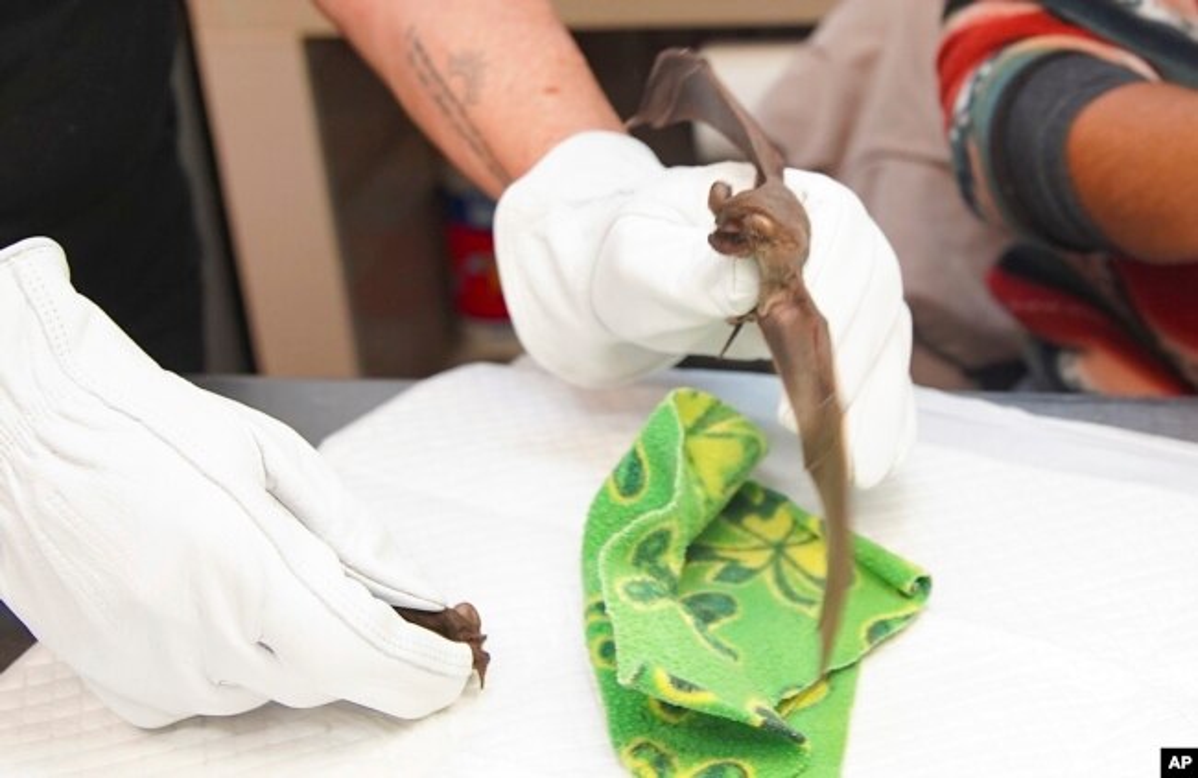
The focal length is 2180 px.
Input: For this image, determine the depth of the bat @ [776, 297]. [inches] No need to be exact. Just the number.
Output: 31
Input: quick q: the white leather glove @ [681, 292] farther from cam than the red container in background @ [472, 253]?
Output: nope
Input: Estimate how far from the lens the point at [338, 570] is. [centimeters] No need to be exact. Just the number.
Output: 76
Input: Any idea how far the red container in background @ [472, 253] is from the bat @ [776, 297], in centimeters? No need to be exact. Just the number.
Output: 97
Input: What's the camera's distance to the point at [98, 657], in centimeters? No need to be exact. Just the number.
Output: 76
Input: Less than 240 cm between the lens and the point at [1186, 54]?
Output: yep
